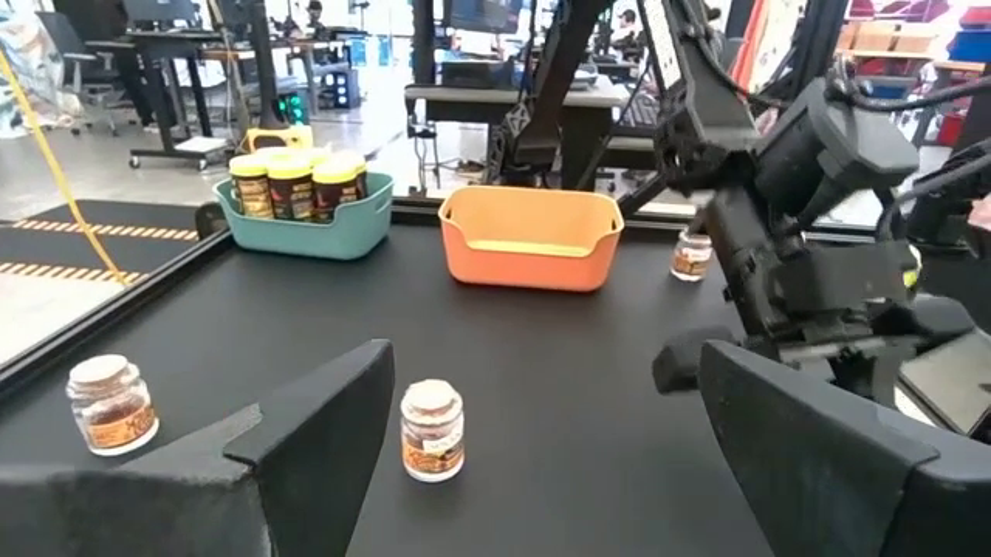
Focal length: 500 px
Report the longest visible dimension of the tan-lidded spice jar at 431,407. A rough figure will do.
My estimate is 66 mm.
Does the tan-lidded spice jar at 431,407 measure less than 70 mm from side to side?
yes
What's the depth of the lid at 95,370 in this frame? A rough figure will do.
It's roughly 326 mm from the lens.
